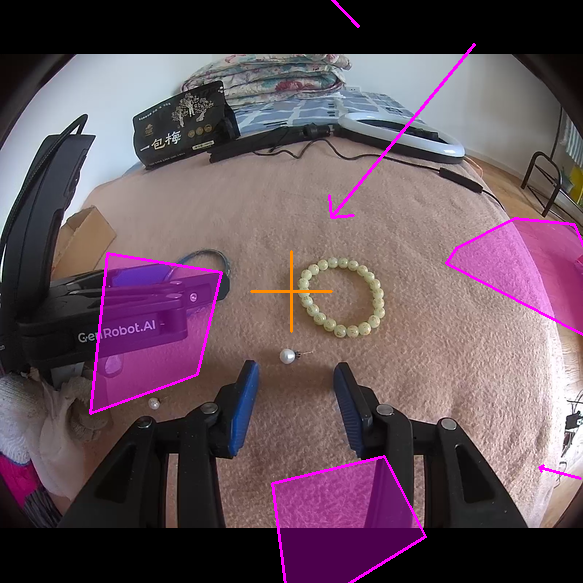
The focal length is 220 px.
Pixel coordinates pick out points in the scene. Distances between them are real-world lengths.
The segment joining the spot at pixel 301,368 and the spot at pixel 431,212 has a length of 199mm.
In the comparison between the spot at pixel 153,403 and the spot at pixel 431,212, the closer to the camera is the spot at pixel 153,403.
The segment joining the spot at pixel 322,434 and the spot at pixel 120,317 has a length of 116mm.
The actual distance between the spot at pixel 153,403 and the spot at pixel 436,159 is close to 452mm.
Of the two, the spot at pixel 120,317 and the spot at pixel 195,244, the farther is the spot at pixel 195,244.
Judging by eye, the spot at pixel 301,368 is 130mm from the camera.
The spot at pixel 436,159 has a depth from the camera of 239mm.
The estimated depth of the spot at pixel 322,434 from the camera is 110mm.
